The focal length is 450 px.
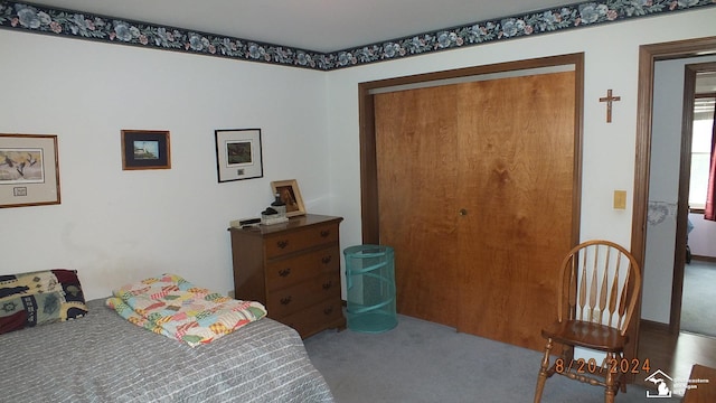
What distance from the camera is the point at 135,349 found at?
1.92 metres

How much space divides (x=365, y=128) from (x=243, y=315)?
2247mm

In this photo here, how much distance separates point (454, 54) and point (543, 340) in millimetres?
2175

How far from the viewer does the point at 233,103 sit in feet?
11.2

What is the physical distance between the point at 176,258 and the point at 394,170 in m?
1.89

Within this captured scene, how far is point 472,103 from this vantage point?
3395mm

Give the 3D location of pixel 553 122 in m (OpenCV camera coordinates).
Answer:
(1.31, -0.53, 3.05)

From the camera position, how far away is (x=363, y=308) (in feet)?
12.2

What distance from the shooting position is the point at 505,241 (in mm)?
3336

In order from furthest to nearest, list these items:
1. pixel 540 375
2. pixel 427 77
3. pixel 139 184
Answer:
pixel 427 77 > pixel 139 184 > pixel 540 375

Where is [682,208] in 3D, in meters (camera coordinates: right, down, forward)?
(2.52, 0.06, 3.53)

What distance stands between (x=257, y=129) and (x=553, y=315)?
2.58 meters

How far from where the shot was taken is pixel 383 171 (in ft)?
13.2

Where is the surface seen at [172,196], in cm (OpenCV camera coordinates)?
(-126, -3, 310)

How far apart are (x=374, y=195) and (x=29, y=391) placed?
114 inches

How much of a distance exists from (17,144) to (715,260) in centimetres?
707

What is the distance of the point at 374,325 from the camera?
377 centimetres

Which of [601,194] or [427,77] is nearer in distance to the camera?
[601,194]

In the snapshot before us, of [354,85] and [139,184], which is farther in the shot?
[354,85]

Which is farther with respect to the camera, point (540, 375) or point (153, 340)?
point (540, 375)

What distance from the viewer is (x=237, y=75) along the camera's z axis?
343 cm

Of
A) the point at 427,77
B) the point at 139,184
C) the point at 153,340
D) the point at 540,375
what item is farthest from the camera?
the point at 427,77

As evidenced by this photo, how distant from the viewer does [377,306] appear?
367 cm
